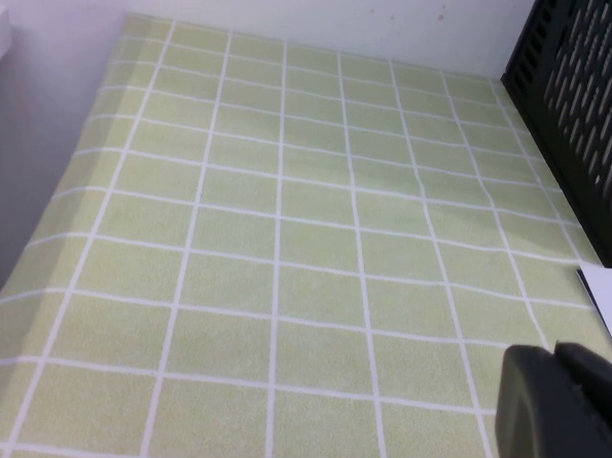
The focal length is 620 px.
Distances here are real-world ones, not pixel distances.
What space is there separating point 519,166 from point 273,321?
10.43 inches

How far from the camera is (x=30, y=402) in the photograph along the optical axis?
0.816 ft

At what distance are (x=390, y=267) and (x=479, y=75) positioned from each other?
316mm

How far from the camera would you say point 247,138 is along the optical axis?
430 mm

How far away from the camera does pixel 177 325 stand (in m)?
0.29

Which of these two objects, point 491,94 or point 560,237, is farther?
point 491,94

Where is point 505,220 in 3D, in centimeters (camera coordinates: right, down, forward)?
(13.3, -0.6, 41.6)

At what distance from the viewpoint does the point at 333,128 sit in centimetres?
46.3

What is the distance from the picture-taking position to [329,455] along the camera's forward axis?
25.7 cm

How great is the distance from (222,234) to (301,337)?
0.08 m

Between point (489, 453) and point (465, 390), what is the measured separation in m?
0.03

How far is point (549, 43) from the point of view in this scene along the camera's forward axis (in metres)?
0.52

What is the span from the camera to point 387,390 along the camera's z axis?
0.29 metres

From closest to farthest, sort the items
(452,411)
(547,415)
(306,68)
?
(547,415) < (452,411) < (306,68)

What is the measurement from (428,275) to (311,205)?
3.27 inches

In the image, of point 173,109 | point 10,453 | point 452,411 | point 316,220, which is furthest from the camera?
point 173,109

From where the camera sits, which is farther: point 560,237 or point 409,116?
point 409,116

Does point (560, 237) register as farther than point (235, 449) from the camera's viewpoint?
Yes

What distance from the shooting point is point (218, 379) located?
0.898ft

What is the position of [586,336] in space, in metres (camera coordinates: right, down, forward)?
(0.154, 0.059, 0.345)

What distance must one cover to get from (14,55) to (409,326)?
0.45 m

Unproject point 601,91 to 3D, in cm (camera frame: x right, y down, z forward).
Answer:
(20.6, -9.6, 43.8)

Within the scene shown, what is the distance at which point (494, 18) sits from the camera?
56.4 centimetres
